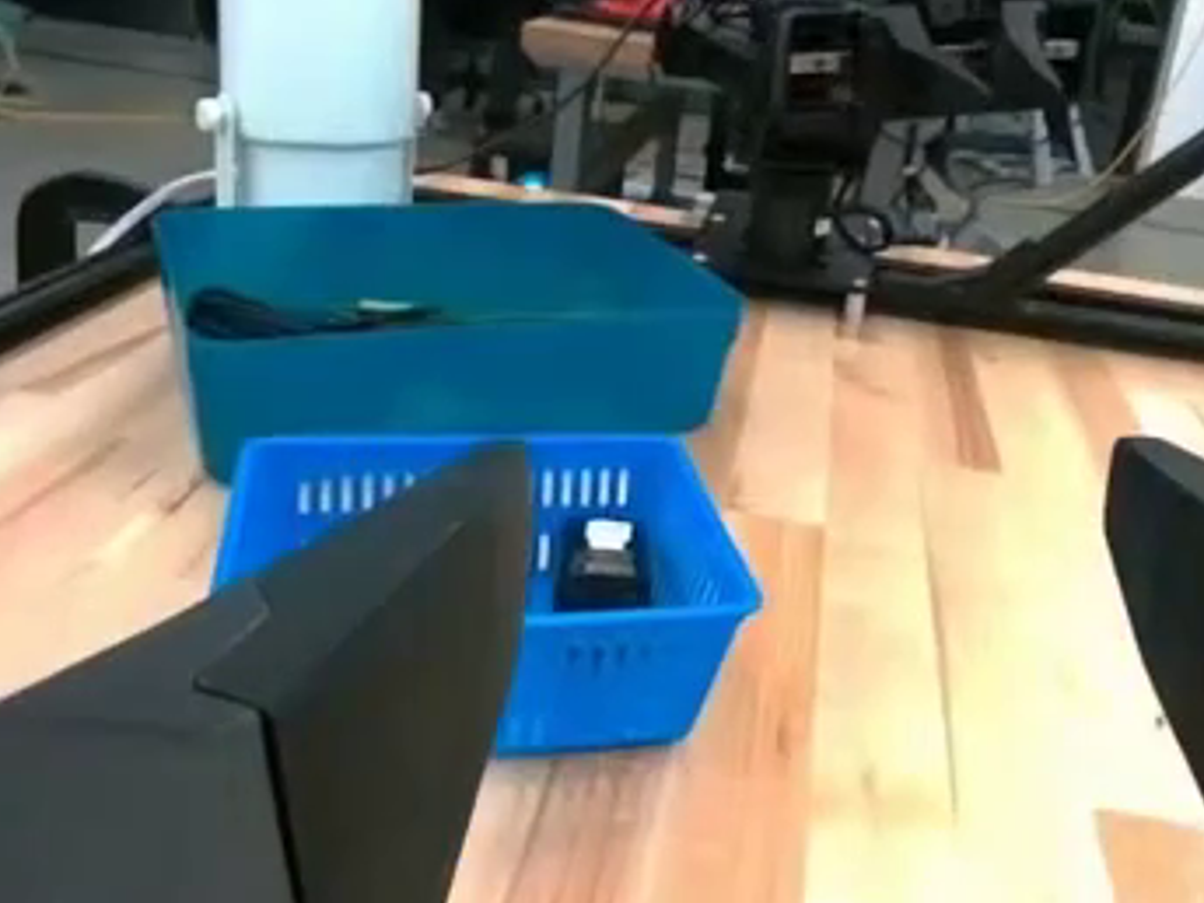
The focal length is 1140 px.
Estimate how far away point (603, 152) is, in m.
2.636
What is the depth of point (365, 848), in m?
0.069
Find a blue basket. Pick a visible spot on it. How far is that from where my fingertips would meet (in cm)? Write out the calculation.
Where the fingertips would meet: at (833, 493), depth: about 11.0 cm
Blue basket: at (586, 341), depth: about 51.1 cm
Forward = object depth - fingertip depth = 51.1 - 11.0 = 40.1 cm
Right of the fingertips: about -7.4 cm
Down from the fingertips: about 0.2 cm
Straight-line distance = sqrt(forward^2 + right^2 + down^2) = sqrt(40.1^2 + (-7.4)^2 + 0.2^2) = 40.8 cm
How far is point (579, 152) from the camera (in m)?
2.139
